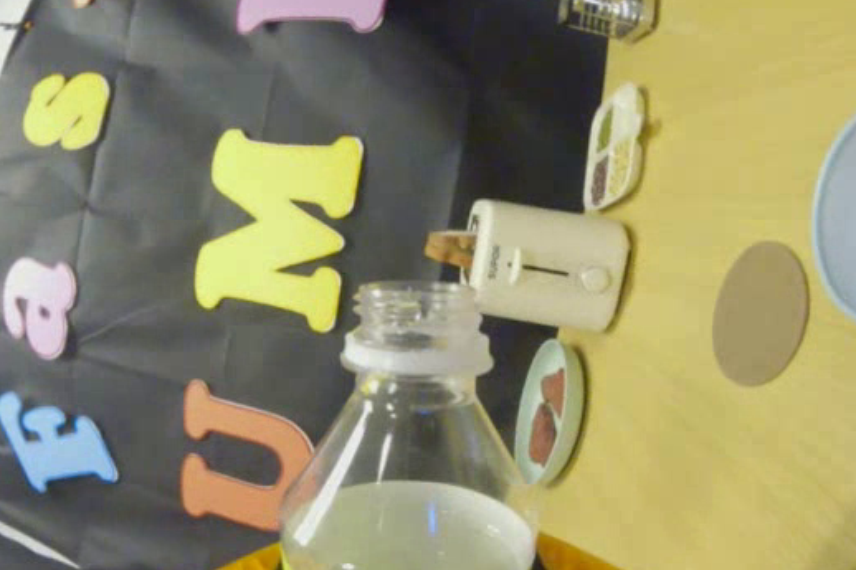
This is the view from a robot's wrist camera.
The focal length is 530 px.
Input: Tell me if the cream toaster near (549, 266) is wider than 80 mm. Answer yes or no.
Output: yes
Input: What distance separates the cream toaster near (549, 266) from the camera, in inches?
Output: around 20 in
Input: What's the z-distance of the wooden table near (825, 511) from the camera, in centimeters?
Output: around 20 cm
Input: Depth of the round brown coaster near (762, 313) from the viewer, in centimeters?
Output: around 30 cm
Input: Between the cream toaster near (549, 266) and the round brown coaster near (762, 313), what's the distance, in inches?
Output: around 9 in
